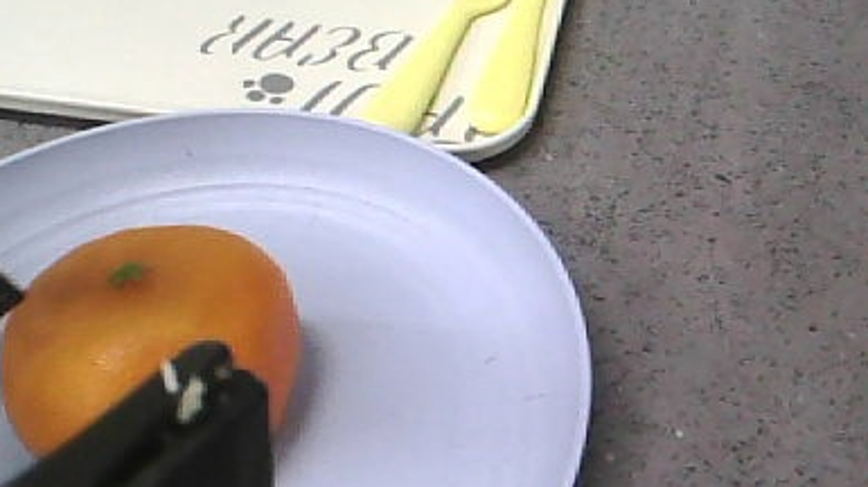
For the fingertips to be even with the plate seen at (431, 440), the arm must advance 0.16 meters.
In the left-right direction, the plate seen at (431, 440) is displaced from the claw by 0.04 meters to the left.
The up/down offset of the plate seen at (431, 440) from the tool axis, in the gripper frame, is 0.13 meters down.
